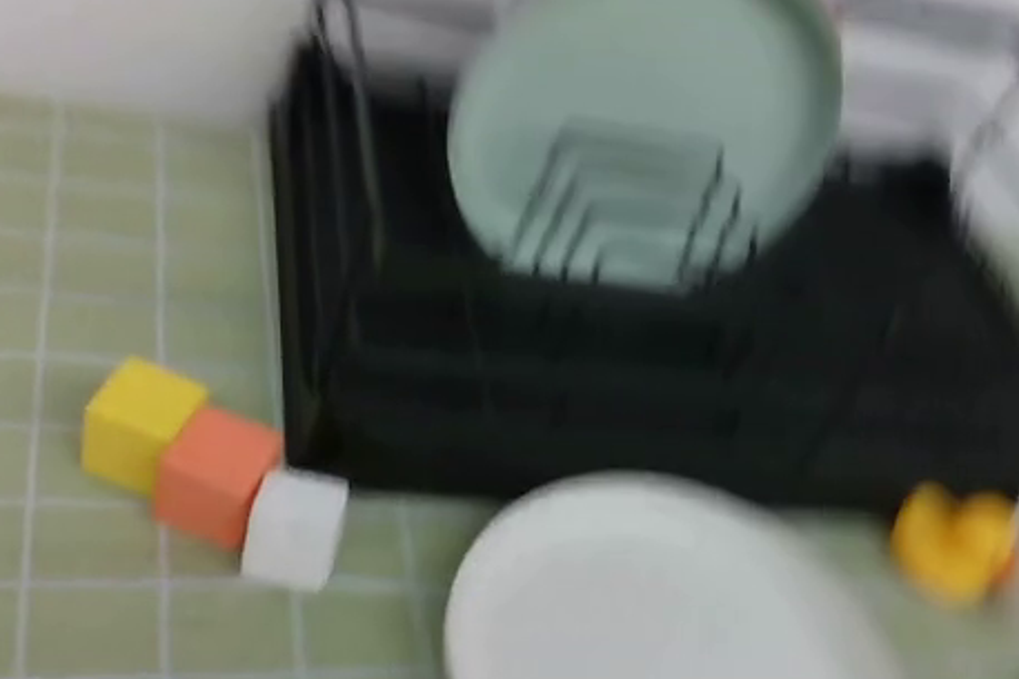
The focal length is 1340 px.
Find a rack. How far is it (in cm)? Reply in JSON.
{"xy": [862, 357], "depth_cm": 70.2}
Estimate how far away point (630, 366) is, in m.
0.650
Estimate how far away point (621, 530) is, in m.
0.583
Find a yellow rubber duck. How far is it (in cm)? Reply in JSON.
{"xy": [951, 544], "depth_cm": 60.3}
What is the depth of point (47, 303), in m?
0.600
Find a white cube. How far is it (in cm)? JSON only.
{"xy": [299, 510], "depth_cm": 50.7}
